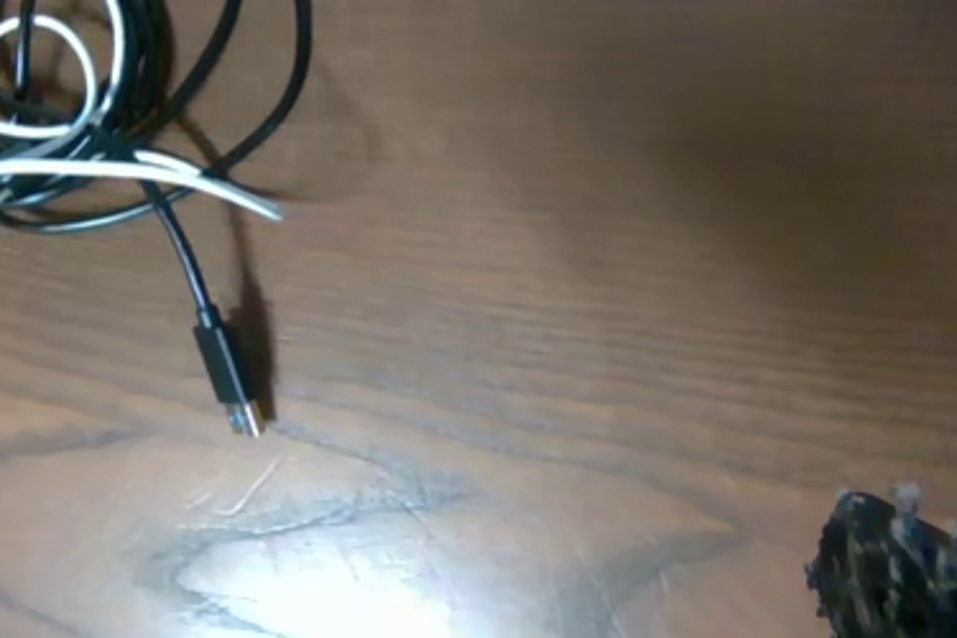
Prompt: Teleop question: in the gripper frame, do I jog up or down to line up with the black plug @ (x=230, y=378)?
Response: You'd move down.

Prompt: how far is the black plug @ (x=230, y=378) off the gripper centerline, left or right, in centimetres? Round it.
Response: Just about 5 centimetres to the left.

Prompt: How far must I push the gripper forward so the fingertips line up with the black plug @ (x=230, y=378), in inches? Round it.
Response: Estimated 6 inches.

